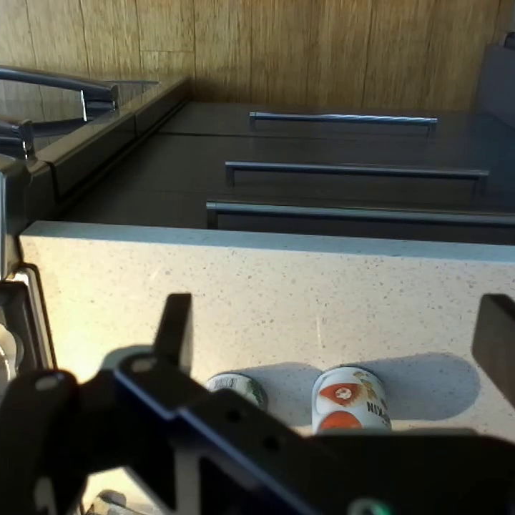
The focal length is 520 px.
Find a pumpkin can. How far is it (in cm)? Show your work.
Location: (350, 400)
Edges: (312, 399), (385, 397)
Size in pixels = √((385 − 312)² + (399 − 397)²) = 73 px
Physical size ≈ 6.8 cm
Depth = focal length × physical size / size in pixels = 520 × 6.8 / 73 = 48.4 cm
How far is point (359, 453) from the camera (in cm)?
9.1
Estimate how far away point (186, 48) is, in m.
1.238
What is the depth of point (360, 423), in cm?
45.0
